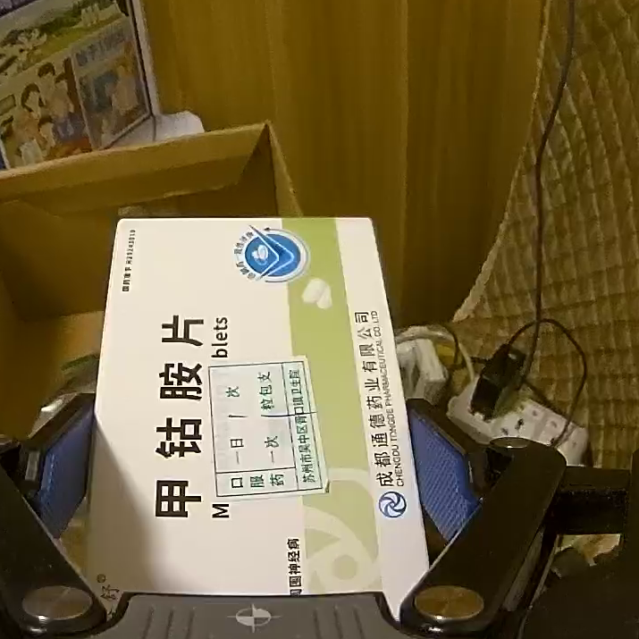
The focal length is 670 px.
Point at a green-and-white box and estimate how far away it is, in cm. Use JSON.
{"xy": [251, 416], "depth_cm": 11.8}
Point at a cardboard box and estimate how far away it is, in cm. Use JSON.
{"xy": [18, 9], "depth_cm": 54.4}
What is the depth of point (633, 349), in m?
0.590
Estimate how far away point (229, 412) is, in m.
0.119
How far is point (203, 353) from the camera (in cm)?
12.6
